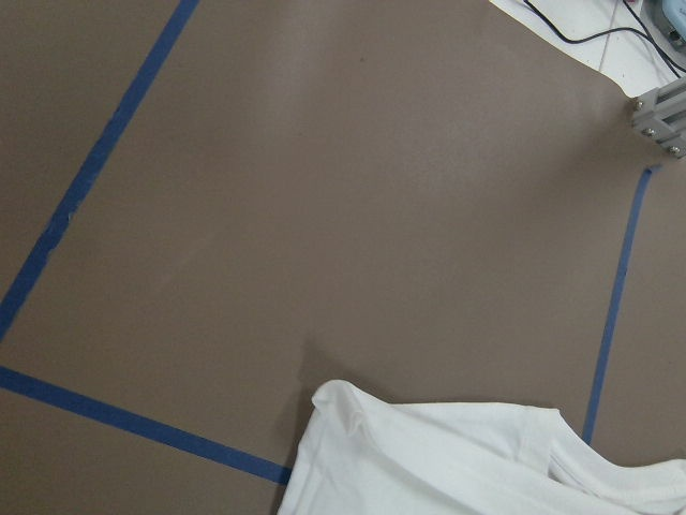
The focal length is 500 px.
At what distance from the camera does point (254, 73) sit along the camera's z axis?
0.334 m

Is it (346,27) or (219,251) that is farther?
(346,27)

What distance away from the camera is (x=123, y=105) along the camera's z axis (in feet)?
0.988

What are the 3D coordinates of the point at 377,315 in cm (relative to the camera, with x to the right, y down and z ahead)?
(2.3, 3.8, 33.7)

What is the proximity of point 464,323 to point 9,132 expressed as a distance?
1.016ft

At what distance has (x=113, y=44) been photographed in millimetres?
305

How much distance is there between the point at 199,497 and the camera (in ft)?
0.924

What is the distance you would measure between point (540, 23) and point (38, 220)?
0.569m

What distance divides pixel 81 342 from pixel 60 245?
0.056m

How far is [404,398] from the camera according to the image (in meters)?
0.335

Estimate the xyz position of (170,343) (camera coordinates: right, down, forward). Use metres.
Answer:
(-0.100, 0.048, 0.289)

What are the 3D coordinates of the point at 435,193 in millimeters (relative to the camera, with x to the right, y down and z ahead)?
(68, -49, 370)

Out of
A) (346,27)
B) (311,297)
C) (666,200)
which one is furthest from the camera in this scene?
(666,200)

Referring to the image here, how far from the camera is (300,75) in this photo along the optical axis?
34.6 cm

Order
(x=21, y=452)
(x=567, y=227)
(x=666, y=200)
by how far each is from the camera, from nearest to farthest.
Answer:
(x=21, y=452)
(x=567, y=227)
(x=666, y=200)

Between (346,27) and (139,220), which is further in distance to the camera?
(346,27)

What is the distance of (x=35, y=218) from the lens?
27.5 cm

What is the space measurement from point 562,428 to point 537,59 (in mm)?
304

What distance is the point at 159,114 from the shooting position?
30.8cm

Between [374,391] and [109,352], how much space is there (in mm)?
163

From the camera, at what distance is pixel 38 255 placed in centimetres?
27.2

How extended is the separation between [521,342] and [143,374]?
26.4 centimetres

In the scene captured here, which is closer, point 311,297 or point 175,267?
point 175,267
